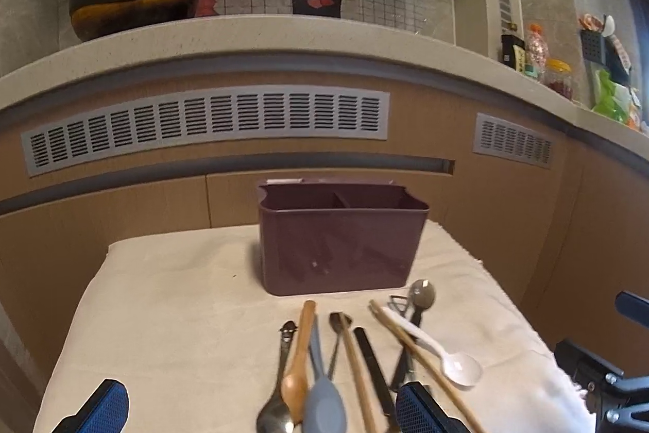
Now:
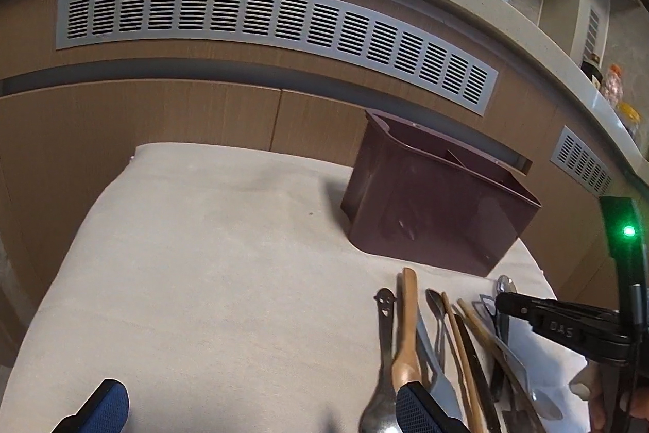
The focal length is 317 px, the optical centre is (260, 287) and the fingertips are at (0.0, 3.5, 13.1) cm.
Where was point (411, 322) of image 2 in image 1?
[304, 343]
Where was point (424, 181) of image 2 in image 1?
[304, 231]
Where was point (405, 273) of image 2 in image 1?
[305, 305]
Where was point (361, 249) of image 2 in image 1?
[274, 294]
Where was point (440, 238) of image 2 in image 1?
[349, 267]
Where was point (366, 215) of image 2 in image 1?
[269, 269]
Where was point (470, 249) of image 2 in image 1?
[384, 267]
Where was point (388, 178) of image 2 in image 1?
[272, 238]
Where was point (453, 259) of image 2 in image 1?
[364, 280]
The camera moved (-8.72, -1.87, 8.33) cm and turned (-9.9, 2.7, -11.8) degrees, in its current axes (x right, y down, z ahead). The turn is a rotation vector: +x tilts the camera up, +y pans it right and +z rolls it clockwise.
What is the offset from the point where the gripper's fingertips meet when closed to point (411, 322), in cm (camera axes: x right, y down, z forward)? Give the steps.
Match in image 1: (304, 343)
Lens distortion: too large to triangulate
Depth ≈ 21.0 cm
Right of the camera ≈ 10.9 cm
Down from the camera ≈ 2.5 cm
From the fingertips = (right, down, depth) − fingertips = (10.9, 2.5, 21.0) − (0.0, 3.5, 13.1) = (10.9, -1.0, 7.9) cm
Would the fingertips close on that exact spot? no
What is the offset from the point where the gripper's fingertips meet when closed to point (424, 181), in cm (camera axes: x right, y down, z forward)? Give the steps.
Match in image 1: (304, 231)
Lens distortion: too large to triangulate
Depth ≈ 20.9 cm
Right of the camera ≈ 12.4 cm
Down from the camera ≈ -8.1 cm
From the fingertips = (right, down, depth) − fingertips = (12.4, -8.1, 20.9) − (0.0, 3.5, 13.1) = (12.4, -11.6, 7.8) cm
Would the fingertips close on that exact spot? no
